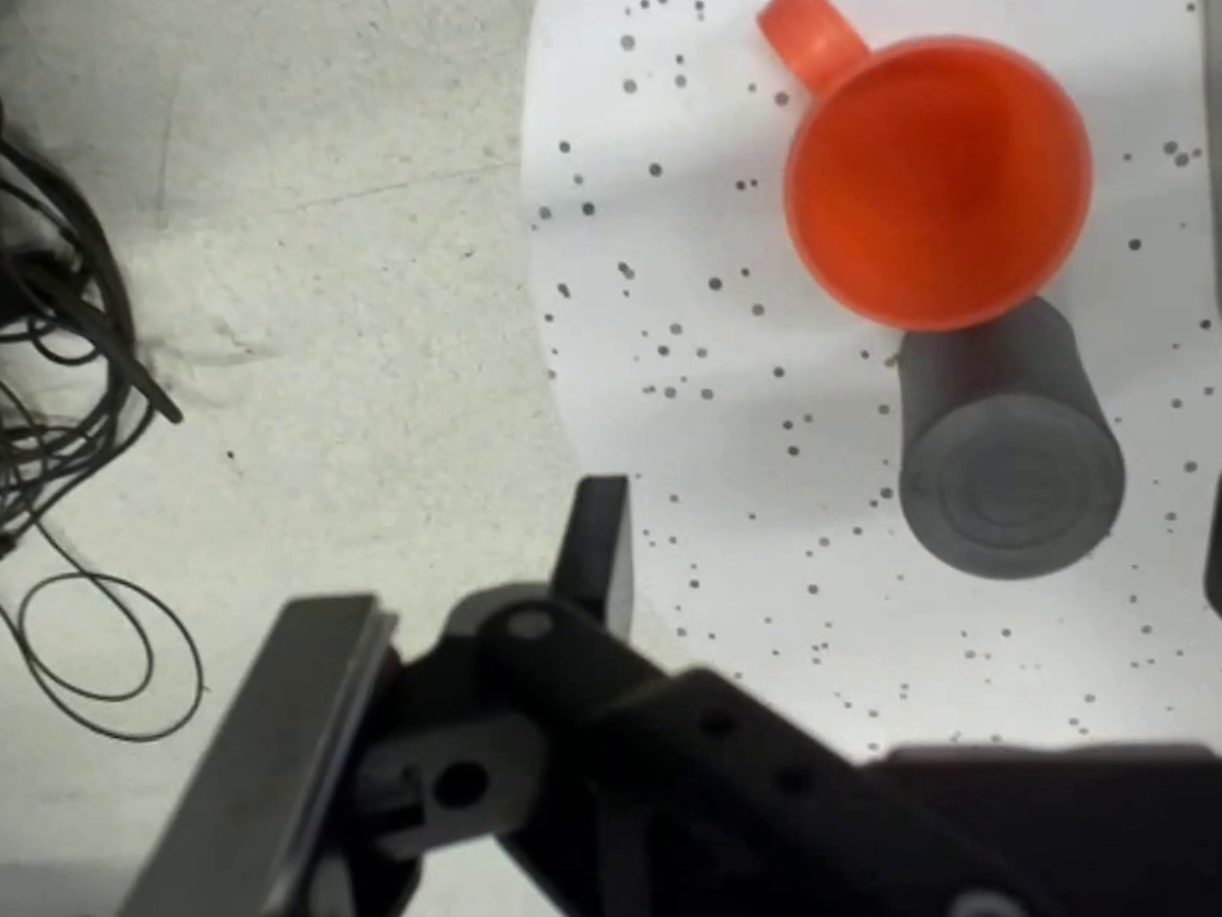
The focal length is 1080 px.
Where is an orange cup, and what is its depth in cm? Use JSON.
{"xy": [936, 187], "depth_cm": 24.2}
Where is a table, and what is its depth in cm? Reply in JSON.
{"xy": [740, 439], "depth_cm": 28.2}
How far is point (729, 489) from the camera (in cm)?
28.9
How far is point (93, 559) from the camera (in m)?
1.08
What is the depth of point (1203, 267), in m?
0.25
